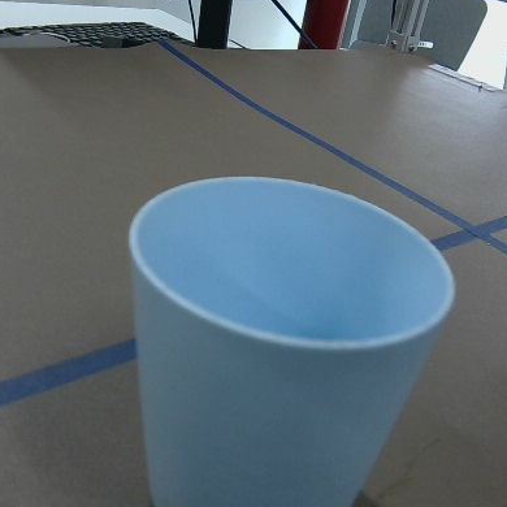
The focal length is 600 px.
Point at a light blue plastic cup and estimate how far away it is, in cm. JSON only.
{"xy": [293, 304], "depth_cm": 18.7}
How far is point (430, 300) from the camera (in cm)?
14.8
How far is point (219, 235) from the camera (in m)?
0.175
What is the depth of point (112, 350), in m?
0.221
